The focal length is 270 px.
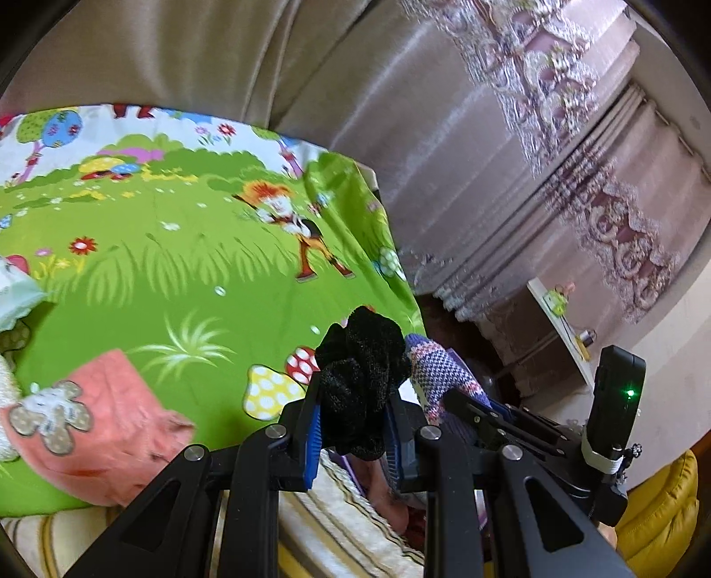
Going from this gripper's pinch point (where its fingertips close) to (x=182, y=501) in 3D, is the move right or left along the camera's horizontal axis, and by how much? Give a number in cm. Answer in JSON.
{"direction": "left", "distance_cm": 3.9}

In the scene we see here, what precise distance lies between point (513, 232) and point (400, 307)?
140.8 centimetres

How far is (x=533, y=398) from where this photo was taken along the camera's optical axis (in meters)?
1.519

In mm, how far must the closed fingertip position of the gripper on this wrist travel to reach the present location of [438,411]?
114

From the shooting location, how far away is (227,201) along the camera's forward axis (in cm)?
38.2

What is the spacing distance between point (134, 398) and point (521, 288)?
78.81 inches

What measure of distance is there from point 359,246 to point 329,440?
0.409m

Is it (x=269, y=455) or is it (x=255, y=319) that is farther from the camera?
(x=255, y=319)

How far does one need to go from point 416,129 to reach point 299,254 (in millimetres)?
504

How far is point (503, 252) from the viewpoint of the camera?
4.926 feet

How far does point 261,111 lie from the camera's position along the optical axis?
49.4cm

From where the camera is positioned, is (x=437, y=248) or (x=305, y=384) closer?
(x=305, y=384)

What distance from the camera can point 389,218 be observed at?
2.972ft

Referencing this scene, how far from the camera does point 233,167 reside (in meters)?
0.451

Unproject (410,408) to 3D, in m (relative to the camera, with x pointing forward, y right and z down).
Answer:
(0.093, 0.022, 0.036)

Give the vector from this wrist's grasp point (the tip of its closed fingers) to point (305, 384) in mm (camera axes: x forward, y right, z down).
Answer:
(139, -46, 43)

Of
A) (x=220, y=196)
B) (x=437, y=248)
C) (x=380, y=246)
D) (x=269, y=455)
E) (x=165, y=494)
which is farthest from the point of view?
(x=437, y=248)

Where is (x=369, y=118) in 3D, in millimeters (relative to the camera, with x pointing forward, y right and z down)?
(565, 48, -472)

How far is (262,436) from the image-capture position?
0.072 metres

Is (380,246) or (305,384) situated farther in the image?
(380,246)

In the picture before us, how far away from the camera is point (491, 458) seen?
2.52 inches

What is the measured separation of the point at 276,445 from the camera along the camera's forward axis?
7.0 centimetres

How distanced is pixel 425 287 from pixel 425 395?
1523 millimetres

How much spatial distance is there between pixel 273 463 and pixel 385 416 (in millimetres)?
43

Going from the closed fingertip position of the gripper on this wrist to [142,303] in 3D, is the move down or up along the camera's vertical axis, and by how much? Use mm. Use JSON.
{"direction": "up", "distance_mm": 40}

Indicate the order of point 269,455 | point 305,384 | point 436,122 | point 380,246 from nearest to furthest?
1. point 269,455
2. point 305,384
3. point 380,246
4. point 436,122

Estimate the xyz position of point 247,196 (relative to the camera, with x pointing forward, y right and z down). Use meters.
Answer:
(0.424, -0.178, -0.193)
